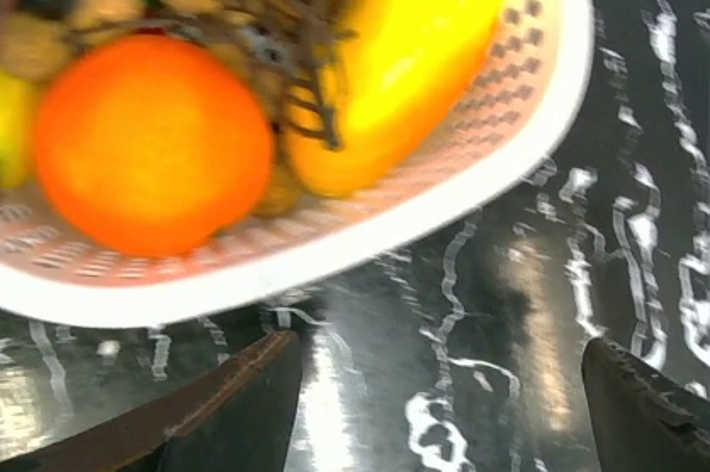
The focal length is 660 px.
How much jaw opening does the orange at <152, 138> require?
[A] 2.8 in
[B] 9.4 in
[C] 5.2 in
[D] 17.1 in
A
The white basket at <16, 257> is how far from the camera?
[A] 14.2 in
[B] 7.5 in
B
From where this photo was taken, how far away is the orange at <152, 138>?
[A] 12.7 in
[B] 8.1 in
B
